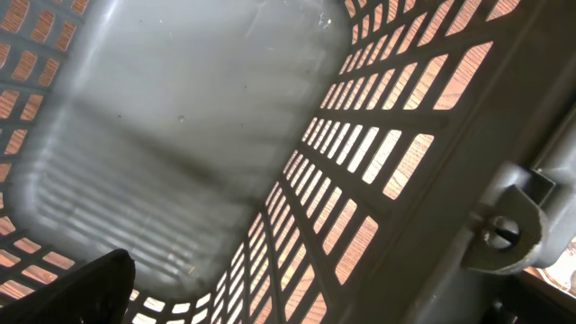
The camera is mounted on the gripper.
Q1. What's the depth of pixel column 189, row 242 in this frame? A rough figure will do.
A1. Maybe 32 cm.

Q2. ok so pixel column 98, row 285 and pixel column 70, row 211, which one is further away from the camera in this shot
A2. Pixel column 70, row 211, it's more distant.

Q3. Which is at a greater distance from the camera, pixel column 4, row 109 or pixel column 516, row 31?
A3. Pixel column 4, row 109 is the more distant one.

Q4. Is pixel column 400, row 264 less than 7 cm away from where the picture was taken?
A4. No.

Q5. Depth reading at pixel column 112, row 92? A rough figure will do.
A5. I'd estimate 29 cm.

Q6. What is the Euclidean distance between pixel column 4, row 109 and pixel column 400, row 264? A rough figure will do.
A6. About 32 cm apart.

